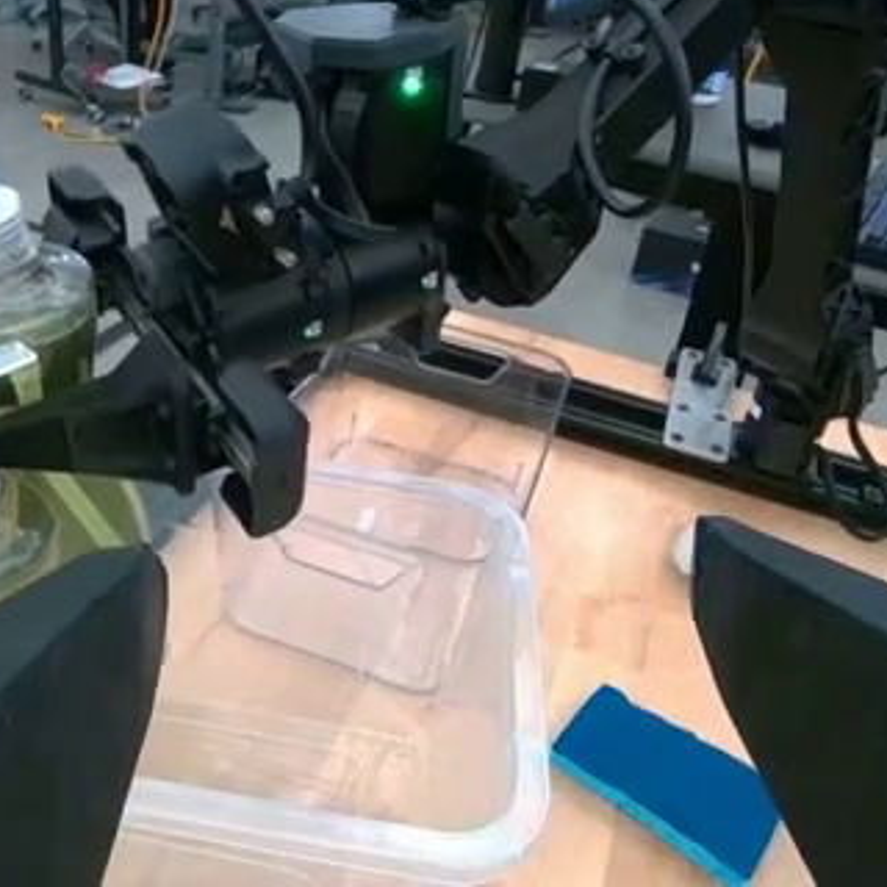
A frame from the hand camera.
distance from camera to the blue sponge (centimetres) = 44.8
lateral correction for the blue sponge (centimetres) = 15.5 to the right
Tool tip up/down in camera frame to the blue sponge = down
